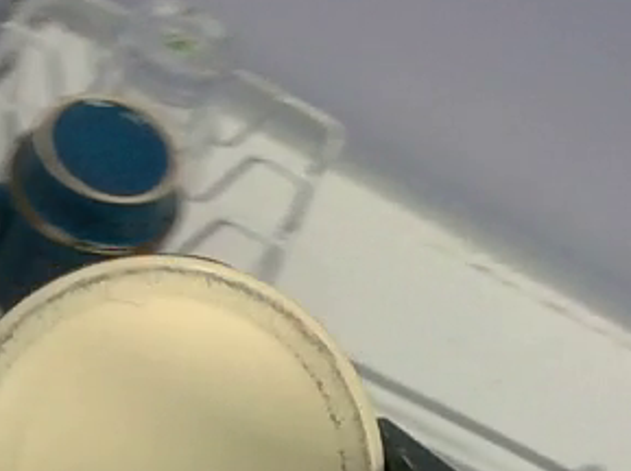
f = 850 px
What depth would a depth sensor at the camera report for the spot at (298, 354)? 12.4 centimetres
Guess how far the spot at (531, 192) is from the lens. 75.5 centimetres
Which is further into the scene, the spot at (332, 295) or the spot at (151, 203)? the spot at (332, 295)
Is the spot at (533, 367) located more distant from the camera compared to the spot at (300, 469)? yes
